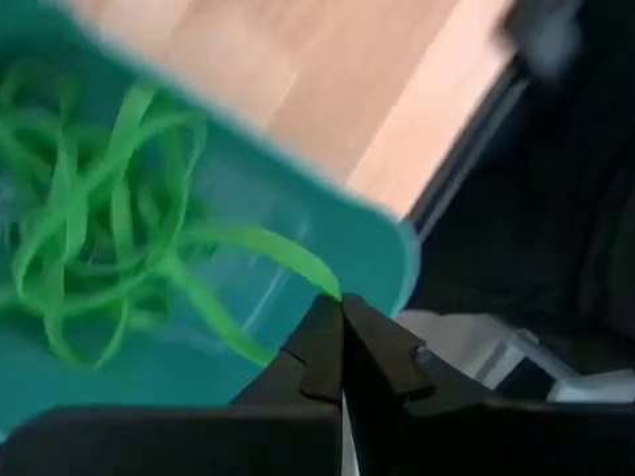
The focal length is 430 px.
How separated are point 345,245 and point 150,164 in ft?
0.266

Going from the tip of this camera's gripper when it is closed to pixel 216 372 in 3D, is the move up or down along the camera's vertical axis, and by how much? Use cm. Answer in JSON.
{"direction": "down", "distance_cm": 4.0}

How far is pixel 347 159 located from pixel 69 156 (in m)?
0.116

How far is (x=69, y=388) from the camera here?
0.134 meters

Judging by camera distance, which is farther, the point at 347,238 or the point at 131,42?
the point at 347,238

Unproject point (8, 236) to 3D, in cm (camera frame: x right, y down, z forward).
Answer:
(-10.3, -0.1, 13.7)

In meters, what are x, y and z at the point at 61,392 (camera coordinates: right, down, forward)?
(-0.081, 0.049, 0.131)

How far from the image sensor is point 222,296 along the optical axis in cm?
18.9

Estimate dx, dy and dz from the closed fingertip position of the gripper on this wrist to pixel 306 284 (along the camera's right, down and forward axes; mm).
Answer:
(-9, 1, 81)

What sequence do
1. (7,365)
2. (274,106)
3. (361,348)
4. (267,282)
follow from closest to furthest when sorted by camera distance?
(361,348)
(7,365)
(274,106)
(267,282)

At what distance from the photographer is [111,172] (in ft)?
0.406

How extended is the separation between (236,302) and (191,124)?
0.290ft

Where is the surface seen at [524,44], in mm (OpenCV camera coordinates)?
(100, -94, 213)

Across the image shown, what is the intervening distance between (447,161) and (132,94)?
0.162m

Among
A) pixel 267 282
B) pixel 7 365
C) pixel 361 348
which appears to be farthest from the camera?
pixel 267 282

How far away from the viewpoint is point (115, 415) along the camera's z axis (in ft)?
0.109

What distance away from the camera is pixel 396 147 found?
0.210 metres

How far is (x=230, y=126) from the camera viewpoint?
13.0cm

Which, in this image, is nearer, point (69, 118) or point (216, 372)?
point (69, 118)

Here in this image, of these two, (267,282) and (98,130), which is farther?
(267,282)

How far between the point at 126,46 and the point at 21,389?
0.114m

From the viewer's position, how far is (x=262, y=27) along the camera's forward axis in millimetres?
160

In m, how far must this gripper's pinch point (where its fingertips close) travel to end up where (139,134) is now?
0.074

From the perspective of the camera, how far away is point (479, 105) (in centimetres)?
22.3

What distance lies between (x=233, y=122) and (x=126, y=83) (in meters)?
0.042

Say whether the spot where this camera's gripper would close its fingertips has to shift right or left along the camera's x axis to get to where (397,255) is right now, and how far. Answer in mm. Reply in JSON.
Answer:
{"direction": "right", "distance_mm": 24}

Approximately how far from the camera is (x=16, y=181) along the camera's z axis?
5.12 inches
